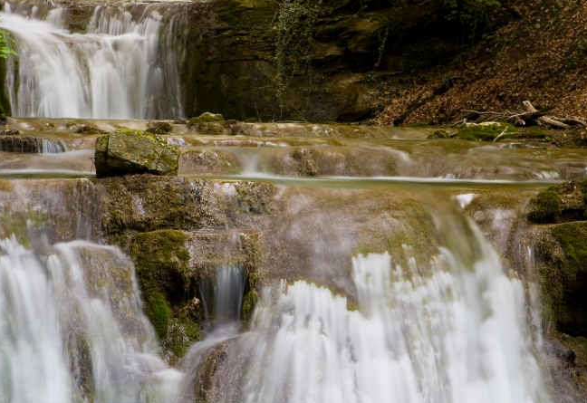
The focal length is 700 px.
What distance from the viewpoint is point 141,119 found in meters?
13.5

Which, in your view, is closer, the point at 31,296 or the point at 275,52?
the point at 31,296

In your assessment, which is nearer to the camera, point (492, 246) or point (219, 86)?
point (492, 246)

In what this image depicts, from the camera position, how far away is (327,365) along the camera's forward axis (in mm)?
5346

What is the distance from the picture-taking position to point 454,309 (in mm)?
5797

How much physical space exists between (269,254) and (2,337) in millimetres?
2197

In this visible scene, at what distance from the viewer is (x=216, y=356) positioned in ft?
17.6

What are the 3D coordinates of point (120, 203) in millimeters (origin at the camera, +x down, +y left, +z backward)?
(18, 1517, -6121)

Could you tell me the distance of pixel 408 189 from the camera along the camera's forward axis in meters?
6.98

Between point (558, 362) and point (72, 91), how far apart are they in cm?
1031

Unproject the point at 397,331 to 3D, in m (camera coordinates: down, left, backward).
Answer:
(1.04, -0.83, -5.58)

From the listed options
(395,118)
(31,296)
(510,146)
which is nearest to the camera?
(31,296)

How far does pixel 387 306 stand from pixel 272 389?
118 cm

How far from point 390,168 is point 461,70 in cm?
689

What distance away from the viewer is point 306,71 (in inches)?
582

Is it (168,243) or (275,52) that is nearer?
(168,243)

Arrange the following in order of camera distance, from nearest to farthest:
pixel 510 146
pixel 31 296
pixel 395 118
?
pixel 31 296 → pixel 510 146 → pixel 395 118

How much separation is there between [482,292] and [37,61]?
1015 cm

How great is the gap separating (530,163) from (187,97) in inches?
312

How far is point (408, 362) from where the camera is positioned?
17.9 feet

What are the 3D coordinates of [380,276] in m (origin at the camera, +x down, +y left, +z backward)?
(0.63, -0.72, -5.83)

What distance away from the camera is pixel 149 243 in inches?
226

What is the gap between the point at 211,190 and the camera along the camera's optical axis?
20.6 feet
